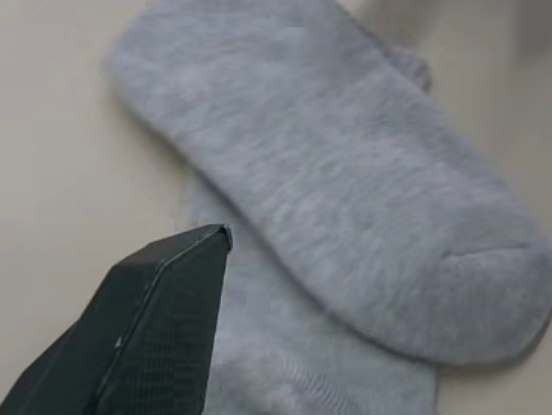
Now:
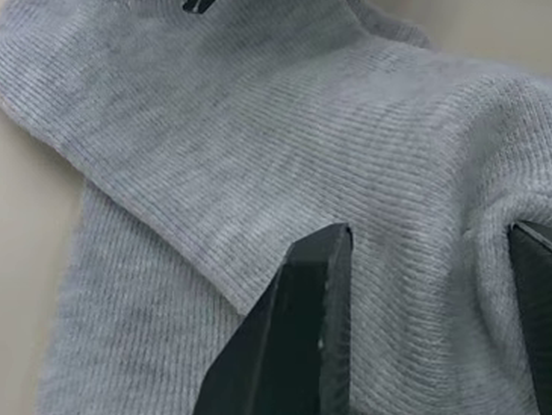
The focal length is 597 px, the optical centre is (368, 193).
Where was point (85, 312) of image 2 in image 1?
hidden
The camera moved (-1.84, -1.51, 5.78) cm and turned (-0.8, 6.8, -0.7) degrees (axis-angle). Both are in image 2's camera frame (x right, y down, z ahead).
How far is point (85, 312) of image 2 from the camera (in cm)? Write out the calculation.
Match in image 1: hidden, so can't triangulate
Depth: about 11.2 cm
